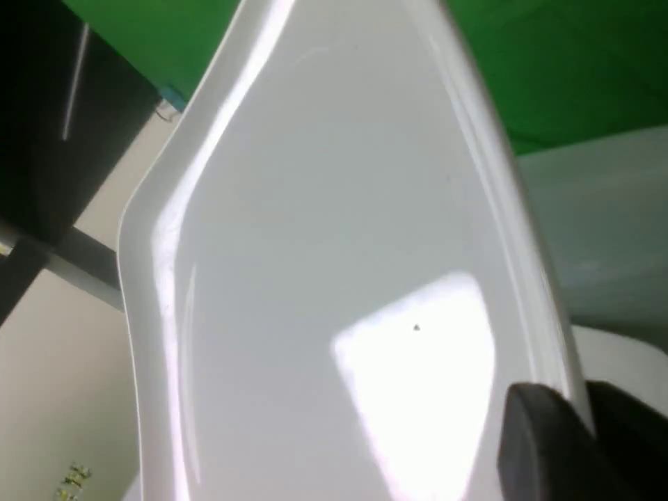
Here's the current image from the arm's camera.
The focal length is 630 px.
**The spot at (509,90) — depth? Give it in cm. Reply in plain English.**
The estimated depth of the spot at (509,90) from the camera is 33.5 centimetres.

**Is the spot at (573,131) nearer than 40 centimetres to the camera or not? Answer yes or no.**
yes

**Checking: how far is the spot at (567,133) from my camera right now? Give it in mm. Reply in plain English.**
The spot at (567,133) is at a depth of 341 millimetres.

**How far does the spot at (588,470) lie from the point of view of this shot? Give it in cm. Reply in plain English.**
The spot at (588,470) lies at roughly 7.5 centimetres from the camera.

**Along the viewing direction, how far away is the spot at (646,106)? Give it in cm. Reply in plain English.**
The spot at (646,106) is at a depth of 30.6 centimetres.

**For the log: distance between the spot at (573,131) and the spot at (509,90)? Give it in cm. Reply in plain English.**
Measured point to point, the spot at (573,131) and the spot at (509,90) are 4.1 centimetres apart.

